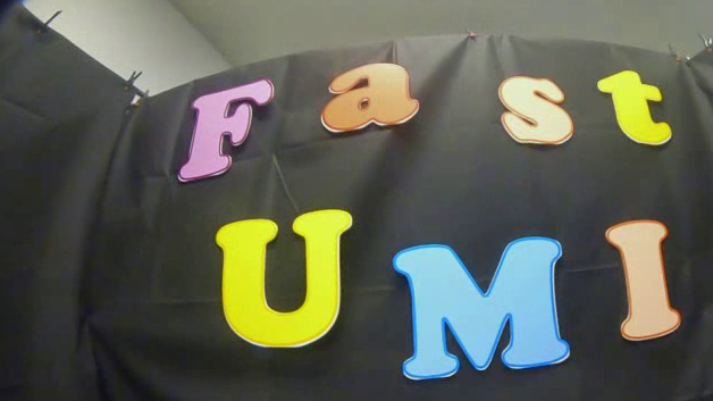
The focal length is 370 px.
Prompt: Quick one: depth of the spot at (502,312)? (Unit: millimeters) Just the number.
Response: 649

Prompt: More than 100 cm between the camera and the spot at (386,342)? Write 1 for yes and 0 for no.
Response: 0

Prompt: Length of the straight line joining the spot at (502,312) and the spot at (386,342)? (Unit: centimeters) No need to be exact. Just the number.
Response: 25

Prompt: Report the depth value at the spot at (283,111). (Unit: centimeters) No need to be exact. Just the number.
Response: 90

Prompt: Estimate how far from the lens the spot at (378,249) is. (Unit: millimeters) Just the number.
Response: 735

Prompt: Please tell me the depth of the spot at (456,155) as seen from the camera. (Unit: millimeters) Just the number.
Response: 783

